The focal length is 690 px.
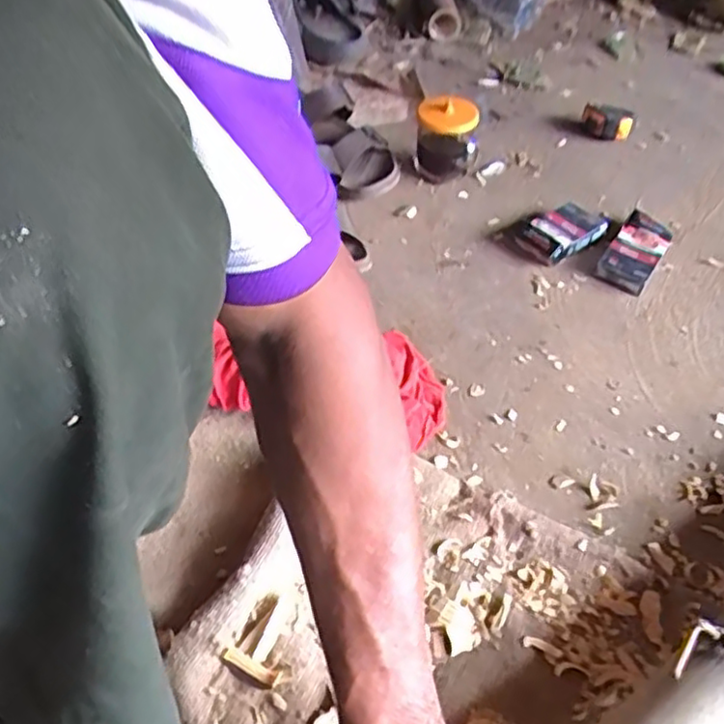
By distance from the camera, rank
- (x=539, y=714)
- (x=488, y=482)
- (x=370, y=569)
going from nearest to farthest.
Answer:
(x=370, y=569), (x=539, y=714), (x=488, y=482)

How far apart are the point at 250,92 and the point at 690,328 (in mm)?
646

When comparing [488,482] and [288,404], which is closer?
[288,404]

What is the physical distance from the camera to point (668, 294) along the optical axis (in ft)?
2.552

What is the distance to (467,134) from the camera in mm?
798

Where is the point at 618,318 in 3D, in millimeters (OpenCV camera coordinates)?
(278, -48, 745)

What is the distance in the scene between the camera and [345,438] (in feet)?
1.049

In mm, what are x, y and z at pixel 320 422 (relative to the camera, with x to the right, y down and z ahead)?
(-19, 28, 316)

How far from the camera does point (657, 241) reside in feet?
2.577

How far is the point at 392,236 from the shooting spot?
2.695ft

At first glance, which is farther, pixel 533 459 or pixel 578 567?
pixel 533 459

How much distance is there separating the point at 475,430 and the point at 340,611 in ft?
1.090

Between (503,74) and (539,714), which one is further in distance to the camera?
(503,74)

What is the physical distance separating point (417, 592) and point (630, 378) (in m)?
0.429

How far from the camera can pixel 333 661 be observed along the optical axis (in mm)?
349

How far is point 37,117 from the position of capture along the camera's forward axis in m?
0.130

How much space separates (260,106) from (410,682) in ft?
0.926

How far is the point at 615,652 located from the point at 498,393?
25.2cm

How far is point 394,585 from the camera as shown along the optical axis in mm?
344

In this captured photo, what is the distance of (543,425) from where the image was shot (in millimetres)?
648

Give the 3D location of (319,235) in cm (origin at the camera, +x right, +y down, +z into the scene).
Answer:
(-1.6, -4.6, 25.0)

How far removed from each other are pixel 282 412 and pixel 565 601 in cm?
32.6

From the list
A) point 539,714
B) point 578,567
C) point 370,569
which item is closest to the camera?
point 370,569
